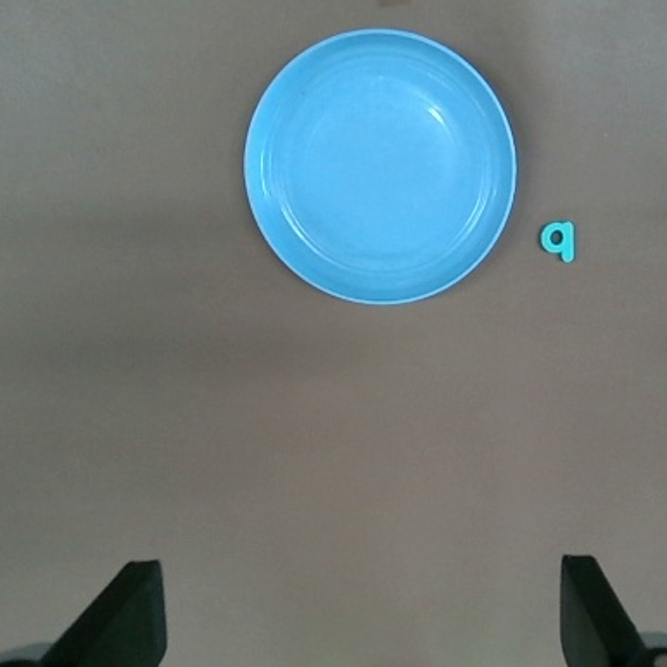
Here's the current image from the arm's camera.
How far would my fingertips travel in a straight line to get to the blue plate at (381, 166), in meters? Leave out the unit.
0.383

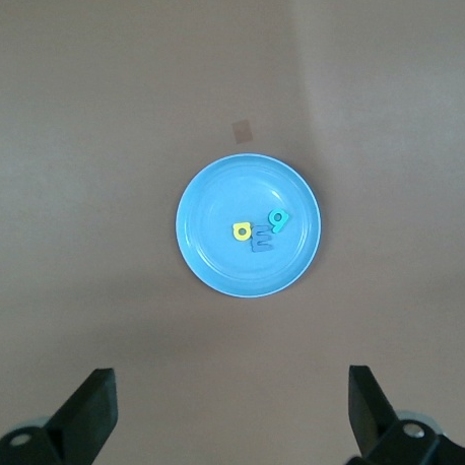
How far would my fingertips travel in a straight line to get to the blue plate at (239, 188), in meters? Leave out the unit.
0.407

